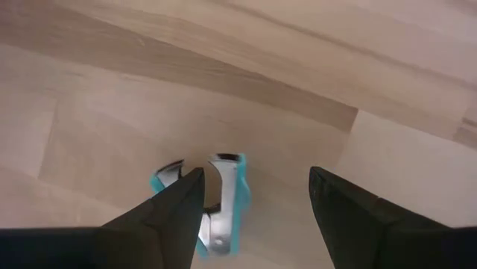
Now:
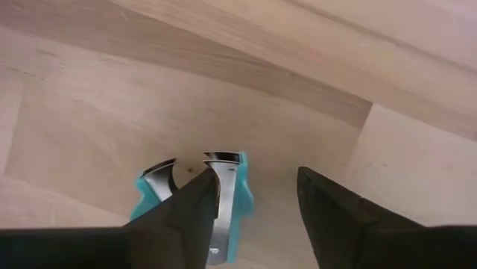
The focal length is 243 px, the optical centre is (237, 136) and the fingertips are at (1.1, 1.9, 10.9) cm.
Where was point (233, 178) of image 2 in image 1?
[235, 175]
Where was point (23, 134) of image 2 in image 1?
[55, 144]
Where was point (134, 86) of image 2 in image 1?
[148, 100]
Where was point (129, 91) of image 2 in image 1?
[144, 104]
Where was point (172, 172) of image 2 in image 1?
[181, 171]
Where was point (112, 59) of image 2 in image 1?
[129, 77]
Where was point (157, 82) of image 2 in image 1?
[169, 97]
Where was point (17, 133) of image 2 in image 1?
[50, 143]
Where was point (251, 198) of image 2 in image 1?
[249, 193]
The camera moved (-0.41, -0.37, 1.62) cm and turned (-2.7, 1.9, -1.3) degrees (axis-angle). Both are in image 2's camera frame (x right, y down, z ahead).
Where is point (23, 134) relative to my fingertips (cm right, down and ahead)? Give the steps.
In image 1: (55, 144)
Lens distortion: small
With the camera's turn undone = (55, 144) rotated by (2.7, -1.9, 1.3) degrees = (42, 128)
Parallax in x = 42 - 23 = 19 px
Pixels from centre = 42 - 237 = -195 px
Depth = (focal length * move right - pixels from centre * move ahead) / parallax = (243 * (-0.41) - (-195) * 1.62) / 19 = (-99.63 - (-315.9)) / 19 = 216.27 / 19 = 11.4 cm
Right of the camera ≈ -10.2 cm
Down from the camera ≈ -0.1 cm
From the fingertips = (right, down, depth) - fingertips = (-10.2, -0.1, 11.4) - (1.1, 1.9, 10.9) = (-11.3, -2.0, 0.5) cm
Between the fingers? no
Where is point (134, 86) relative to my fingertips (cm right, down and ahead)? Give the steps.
In image 1: (148, 100)
Lens distortion: small
With the camera's turn undone = (148, 100) rotated by (2.7, -1.9, 1.3) degrees = (139, 86)
Parallax in x = 139 - 134 = 5 px, too small to triangulate
Depth ≈ 11.5 cm
Right of the camera = (x - centre x) * depth / focal length = (134 - 237) * 11.5 / 243 = -4.9 cm
Down from the camera = (y - centre y) * depth / focal length = (86 - 136) * 11.5 / 243 = -2.4 cm
From the fingertips = (right, down, depth) - fingertips = (-4.9, -2.4, 11.5) - (1.1, 1.9, 10.9) = (-6.0, -4.3, 0.6) cm
Between the fingers? no
